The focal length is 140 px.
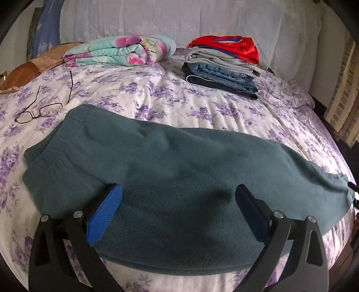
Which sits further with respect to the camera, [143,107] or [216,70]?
[216,70]

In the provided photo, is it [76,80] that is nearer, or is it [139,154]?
[139,154]

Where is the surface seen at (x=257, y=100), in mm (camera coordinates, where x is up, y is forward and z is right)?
(170, 419, 287)

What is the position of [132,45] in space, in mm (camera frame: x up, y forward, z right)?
(347, 353, -156)

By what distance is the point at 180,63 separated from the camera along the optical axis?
1.881 ft

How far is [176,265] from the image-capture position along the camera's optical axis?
0.067 meters

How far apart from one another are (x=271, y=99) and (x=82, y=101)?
27.57 inches

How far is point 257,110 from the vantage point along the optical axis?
0.324 m

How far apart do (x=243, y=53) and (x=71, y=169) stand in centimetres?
47.0

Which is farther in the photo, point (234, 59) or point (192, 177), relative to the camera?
point (234, 59)

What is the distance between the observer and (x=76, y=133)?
9.8cm

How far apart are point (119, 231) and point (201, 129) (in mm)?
134

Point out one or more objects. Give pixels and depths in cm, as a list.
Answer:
- folded floral blanket (121, 52): 36.3 cm
- bed (201, 107): 25.6 cm

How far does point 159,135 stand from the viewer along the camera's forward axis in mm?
133

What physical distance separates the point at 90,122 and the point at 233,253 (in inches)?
6.39

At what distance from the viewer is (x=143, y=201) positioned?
9.5cm

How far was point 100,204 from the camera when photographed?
0.070 meters

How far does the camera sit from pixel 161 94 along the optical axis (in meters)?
0.262
